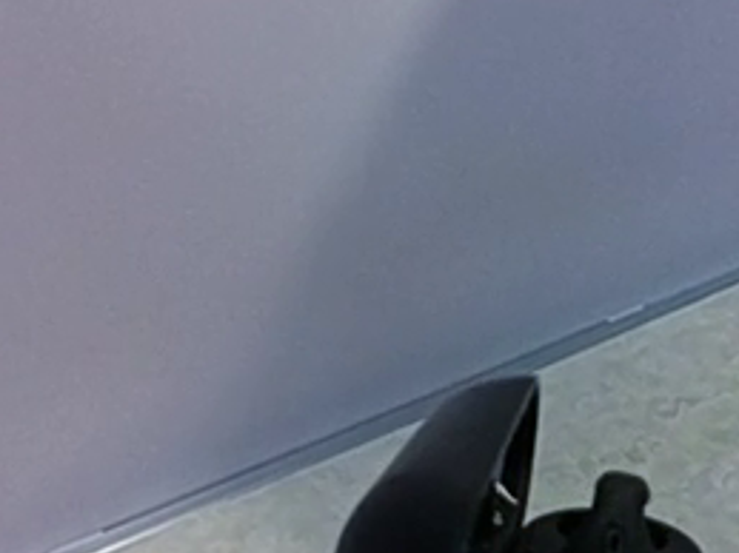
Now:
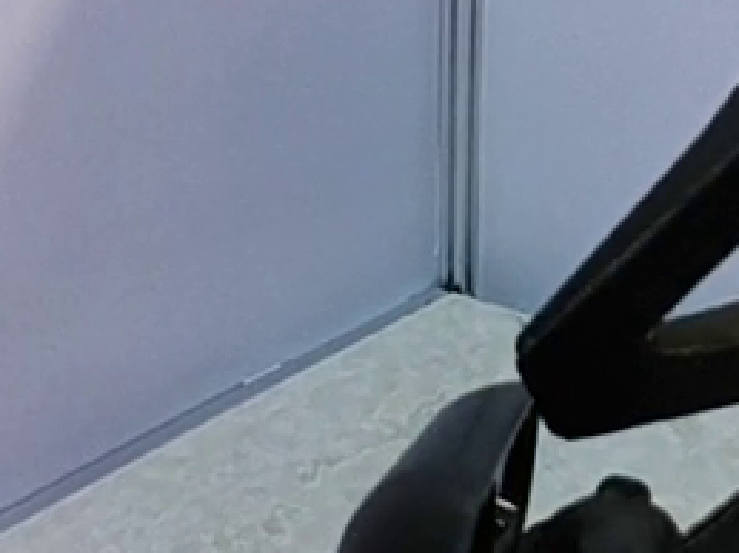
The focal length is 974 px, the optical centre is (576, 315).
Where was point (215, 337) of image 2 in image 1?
[587, 277]
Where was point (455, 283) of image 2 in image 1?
out of view
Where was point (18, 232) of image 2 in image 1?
[417, 169]
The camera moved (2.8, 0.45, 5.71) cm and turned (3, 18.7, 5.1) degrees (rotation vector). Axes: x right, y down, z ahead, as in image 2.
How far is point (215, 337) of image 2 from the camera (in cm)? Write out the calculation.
Match in image 1: (587, 277)
Lens distortion: too large to triangulate
Depth by eye ≈ 76.9 cm
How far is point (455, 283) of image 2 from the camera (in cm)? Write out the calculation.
Match in image 1: out of view, so can't triangulate
Depth by eye ≈ 104.3 cm
